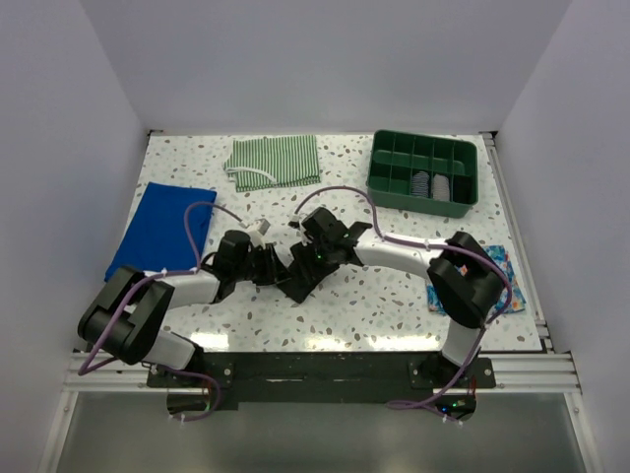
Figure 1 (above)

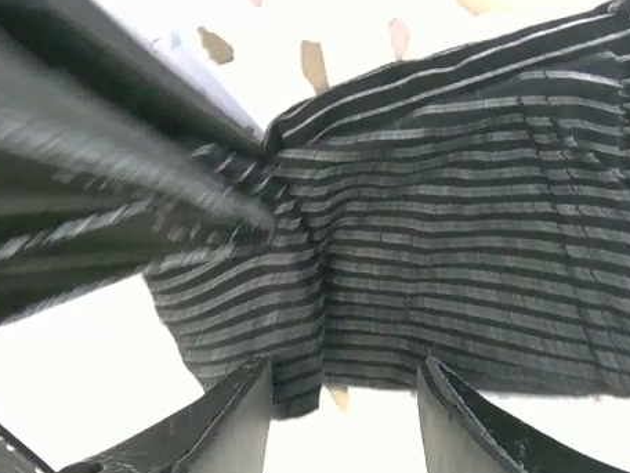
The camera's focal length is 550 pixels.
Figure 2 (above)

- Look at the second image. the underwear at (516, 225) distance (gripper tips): 5.9 centimetres.
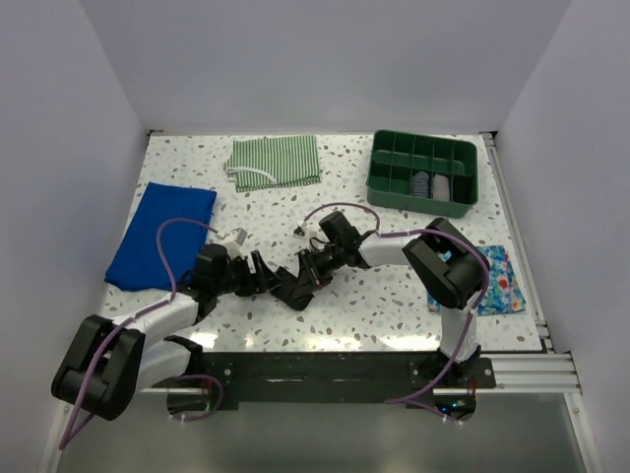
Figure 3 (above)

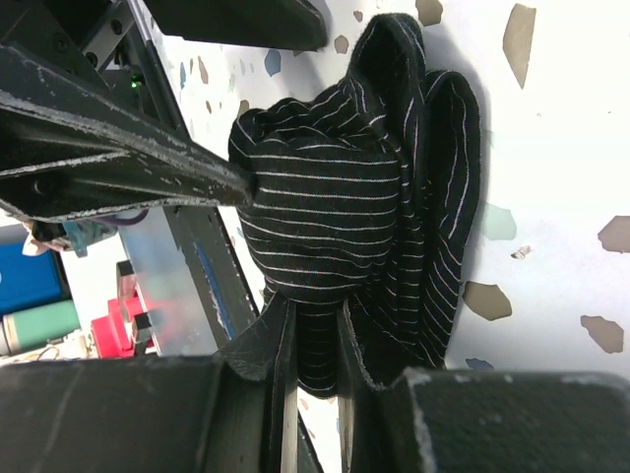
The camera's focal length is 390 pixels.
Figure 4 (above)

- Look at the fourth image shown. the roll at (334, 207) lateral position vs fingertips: Right: 0.5 centimetres.
